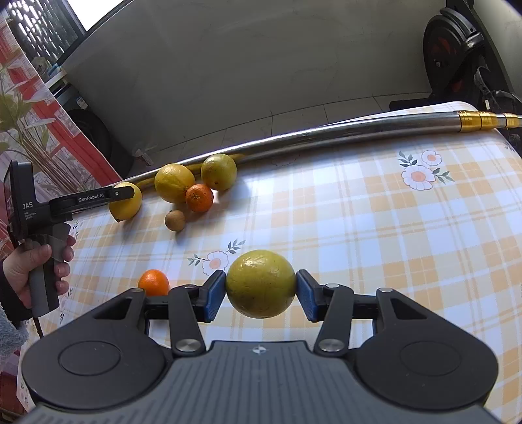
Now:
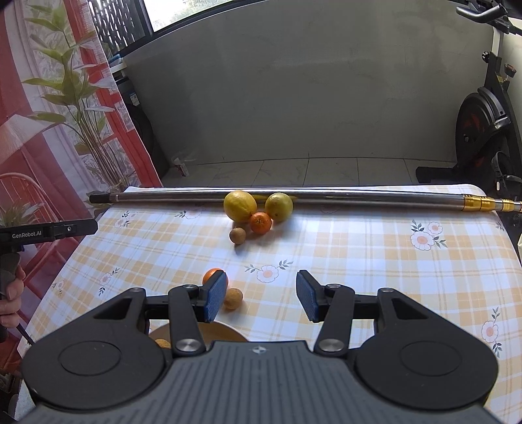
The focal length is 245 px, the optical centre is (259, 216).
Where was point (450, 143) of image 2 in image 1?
[420, 73]
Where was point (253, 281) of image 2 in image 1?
[199, 277]
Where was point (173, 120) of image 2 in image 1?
[125, 113]
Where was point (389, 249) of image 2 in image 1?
[375, 197]
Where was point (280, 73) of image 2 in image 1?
[221, 35]
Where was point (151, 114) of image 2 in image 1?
[102, 112]
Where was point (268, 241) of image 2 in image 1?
[213, 220]
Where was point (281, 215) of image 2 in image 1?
[223, 182]
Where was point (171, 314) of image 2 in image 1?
on the gripper
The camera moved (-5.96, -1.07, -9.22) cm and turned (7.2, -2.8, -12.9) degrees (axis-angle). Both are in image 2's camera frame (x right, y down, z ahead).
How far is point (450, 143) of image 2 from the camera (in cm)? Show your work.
Match in image 1: (420, 73)
Lens distortion: too large to triangulate
Depth ~ 104.5 cm
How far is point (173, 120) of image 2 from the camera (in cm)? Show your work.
Match in image 1: (125, 113)
Lens distortion: too large to triangulate
Depth ~ 153.1 cm
